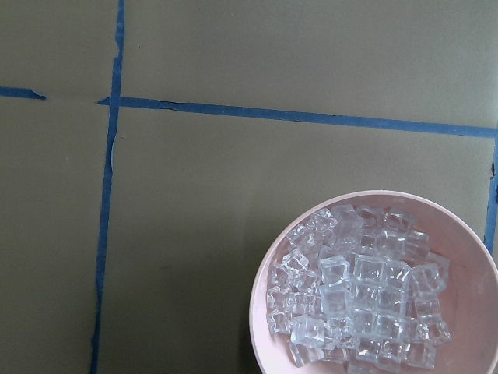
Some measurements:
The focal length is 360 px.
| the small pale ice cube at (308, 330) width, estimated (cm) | 2.9 |
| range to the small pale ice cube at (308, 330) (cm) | 32.8 |
